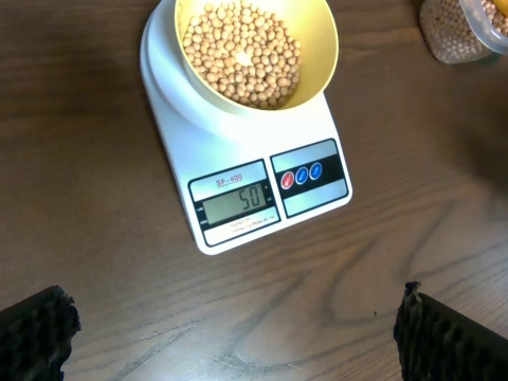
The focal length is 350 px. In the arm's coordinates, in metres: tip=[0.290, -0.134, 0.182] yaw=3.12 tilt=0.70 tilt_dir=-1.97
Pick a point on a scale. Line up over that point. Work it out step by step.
Scale: at (257, 143)
Where the gripper would land: (166, 274)
Gap right in the image ≈ 0.066 m
Gap up in the image ≈ 0.107 m
Image right, in the arm's axes = (cos(yaw), sin(yaw)) = (cos(3.12), sin(3.12)) = (-1.000, 0.022)
Image up, in the arm's axes = (-sin(yaw), cos(yaw)) = (-0.022, -1.000)
Move = gap right × image right + gap up × image up = 0.066 × (-1.000, 0.022) + 0.107 × (-0.022, -1.000) = (-0.068, -0.106) m
Goal = tip + move = (0.290, -0.134) + (-0.068, -0.106) = (0.222, -0.240) m
Distance to move = √((-0.068)² + (-0.106)²) = 0.126 m
Lined up before moving (within 0.02 m)? 0.126 ≥ 0.02, so no
